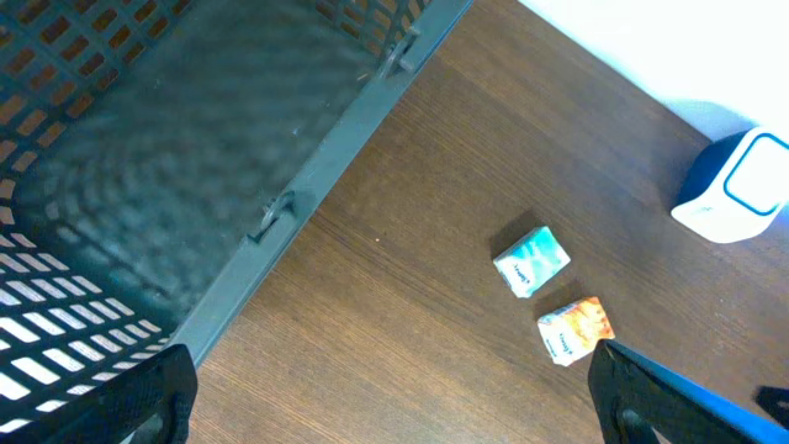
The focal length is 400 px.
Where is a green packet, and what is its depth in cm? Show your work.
Pixel: (535, 258)
Endpoints: (507, 281), (556, 243)
Span in pixels = sqrt((556 - 507)^2 + (281 - 243)^2) = 62 px
Real span ≈ 7.5 cm
Depth = focal length * real span / span in pixels = 400 * 7.5 / 62 = 48.4 cm
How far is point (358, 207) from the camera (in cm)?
46.6
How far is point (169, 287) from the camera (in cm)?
39.3
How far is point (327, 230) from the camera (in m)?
0.46
